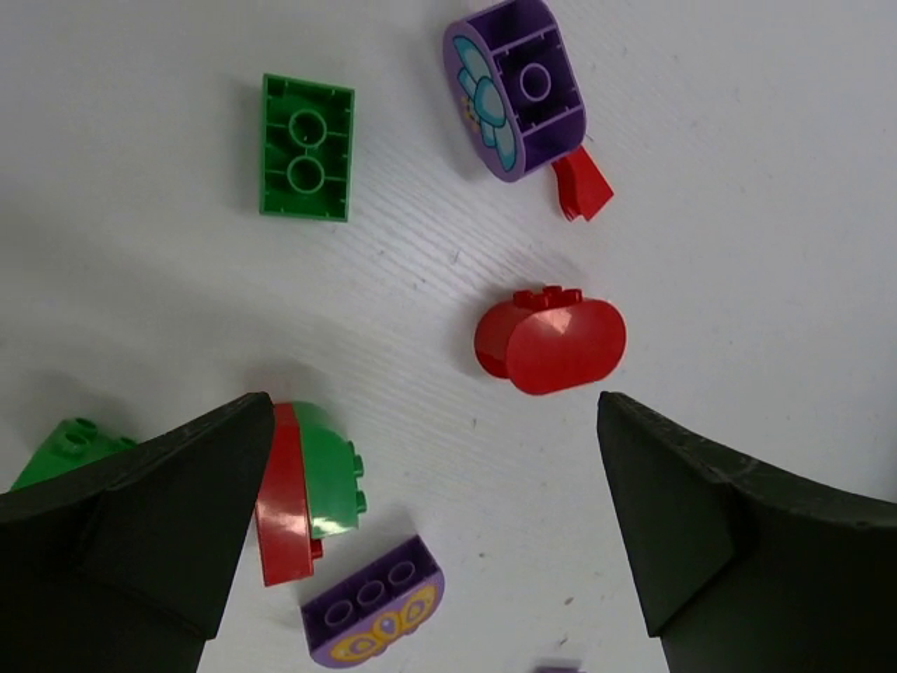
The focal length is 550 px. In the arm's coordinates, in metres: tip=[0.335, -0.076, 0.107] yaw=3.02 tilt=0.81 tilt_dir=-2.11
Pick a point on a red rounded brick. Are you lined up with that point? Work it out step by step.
Red rounded brick: at (551, 342)
Spot straight below the gripper: (353, 349)
Gap right in the picture ≈ 0.079 m
Gap up in the picture ≈ 0.002 m
Picture right, in the arm's axes = (cos(yaw), sin(yaw)) = (cos(3.02), sin(3.02)) = (-0.993, 0.121)
Picture up, in the arm's axes = (-sin(yaw), cos(yaw)) = (-0.121, -0.993)
Move = gap right × picture right + gap up × picture up = 0.079 × (-0.993, 0.121) + 0.002 × (-0.121, -0.993) = (-0.079, 0.008) m
Target = tip + move = (0.335, -0.076) + (-0.079, 0.008) = (0.256, -0.068) m
Distance to move = √((-0.079)² + 0.008²) = 0.079 m
Lined up (within 0.02 m)? 0.079 ≥ 0.02, so no
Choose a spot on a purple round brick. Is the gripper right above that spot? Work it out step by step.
Purple round brick: at (510, 86)
Spot straight below the gripper: (353, 349)
Gap right in the picture ≈ 0.055 m
Gap up in the picture ≈ 0.102 m
Picture right, in the arm's axes = (cos(yaw), sin(yaw)) = (cos(3.02), sin(3.02)) = (-0.993, 0.121)
Picture up, in the arm's axes = (-sin(yaw), cos(yaw)) = (-0.121, -0.993)
Move = gap right × picture right + gap up × picture up = 0.055 × (-0.993, 0.121) + 0.102 × (-0.121, -0.993) = (-0.067, -0.095) m
Target = tip + move = (0.335, -0.076) + (-0.067, -0.095) = (0.268, -0.171) m
Distance to move = √((-0.067)² + (-0.095)²) = 0.116 m
Lined up (within 0.02 m)? 0.116 ≥ 0.02, so no
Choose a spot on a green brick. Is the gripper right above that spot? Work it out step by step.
Green brick: at (307, 146)
Spot straight below the gripper: (353, 349)
Gap right in the picture ≈ -0.019 m
Gap up in the picture ≈ 0.078 m
Picture right, in the arm's axes = (cos(yaw), sin(yaw)) = (cos(3.02), sin(3.02)) = (-0.993, 0.121)
Picture up, in the arm's axes = (-sin(yaw), cos(yaw)) = (-0.121, -0.993)
Move = gap right × picture right + gap up × picture up = -0.019 × (-0.993, 0.121) + 0.078 × (-0.121, -0.993) = (0.009, -0.080) m
Target = tip + move = (0.335, -0.076) + (0.009, -0.080) = (0.344, -0.156) m
Distance to move = √(0.009² + (-0.080)²) = 0.081 m
Lined up (within 0.02 m)? 0.081 ≥ 0.02, so no
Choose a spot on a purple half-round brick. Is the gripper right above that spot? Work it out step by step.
Purple half-round brick: at (374, 604)
Spot straight below the gripper: (353, 349)
Gap right in the picture ≈ 0.000 m
Gap up in the picture ≈ -0.109 m
Picture right, in the arm's axes = (cos(yaw), sin(yaw)) = (cos(3.02), sin(3.02)) = (-0.993, 0.121)
Picture up, in the arm's axes = (-sin(yaw), cos(yaw)) = (-0.121, -0.993)
Move = gap right × picture right + gap up × picture up = 0.000 × (-0.993, 0.121) + (-0.109) × (-0.121, -0.993) = (0.013, 0.108) m
Target = tip + move = (0.335, -0.076) + (0.013, 0.108) = (0.348, 0.032) m
Distance to move = √(0.013² + 0.108²) = 0.109 m
Lined up (within 0.02 m)? 0.109 ≥ 0.02, so no
